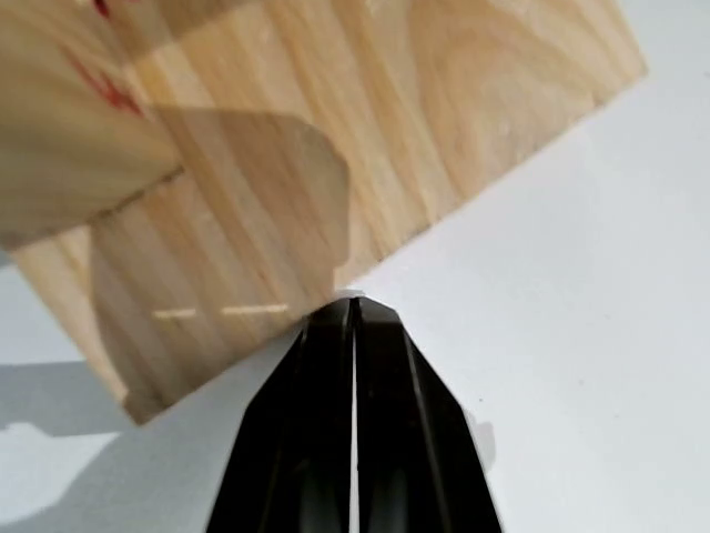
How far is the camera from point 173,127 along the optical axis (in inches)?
3.19

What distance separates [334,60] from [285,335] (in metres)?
0.07

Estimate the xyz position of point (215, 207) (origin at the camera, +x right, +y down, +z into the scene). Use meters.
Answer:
(-0.035, -0.020, 0.084)

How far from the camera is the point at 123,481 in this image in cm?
8.5

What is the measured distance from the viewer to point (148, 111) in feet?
0.26

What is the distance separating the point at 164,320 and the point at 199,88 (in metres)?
0.06

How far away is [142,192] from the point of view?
0.08m

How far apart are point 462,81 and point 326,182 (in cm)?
4.7

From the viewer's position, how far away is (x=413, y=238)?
95mm

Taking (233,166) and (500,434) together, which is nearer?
(233,166)

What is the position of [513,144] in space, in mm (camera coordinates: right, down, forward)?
(46, -41, 98)

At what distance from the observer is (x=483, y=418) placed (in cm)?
10.5

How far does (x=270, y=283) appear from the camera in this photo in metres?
0.09

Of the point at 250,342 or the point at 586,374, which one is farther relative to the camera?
the point at 586,374

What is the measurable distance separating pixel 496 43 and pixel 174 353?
4.71 inches

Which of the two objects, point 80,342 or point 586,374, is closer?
point 80,342

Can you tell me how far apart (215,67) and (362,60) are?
0.04 m

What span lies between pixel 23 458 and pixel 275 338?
0.07 meters

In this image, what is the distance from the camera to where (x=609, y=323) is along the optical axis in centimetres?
11.4

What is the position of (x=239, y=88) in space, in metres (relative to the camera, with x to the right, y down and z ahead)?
(-0.028, -0.048, 0.082)

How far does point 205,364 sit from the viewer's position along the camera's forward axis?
87 millimetres
